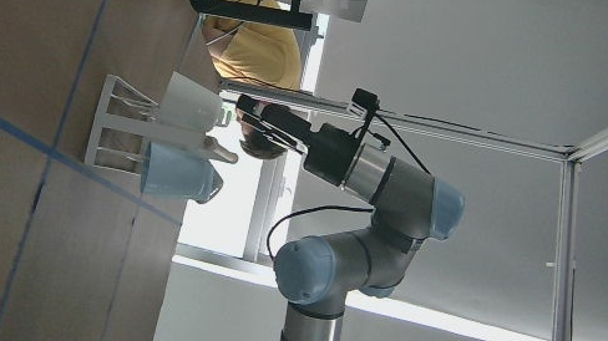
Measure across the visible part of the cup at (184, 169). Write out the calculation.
Physical size ≈ 6.7 cm
Endpoints: (178, 197), (188, 152)
Size in the image = √((188 - 178)² + (197 - 152)²) = 46 px
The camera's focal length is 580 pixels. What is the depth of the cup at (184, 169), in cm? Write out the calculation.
Depth = focal length × physical size / size in the image = 580 × 6.7 / 46 = 84.5 cm
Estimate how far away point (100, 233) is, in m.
0.929
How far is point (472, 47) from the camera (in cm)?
282.5
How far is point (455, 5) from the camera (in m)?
2.887
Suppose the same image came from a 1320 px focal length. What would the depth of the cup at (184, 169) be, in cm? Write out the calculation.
Depth = focal length × physical size / size in the image = 1320 × 6.7 / 46 = 192.3 cm
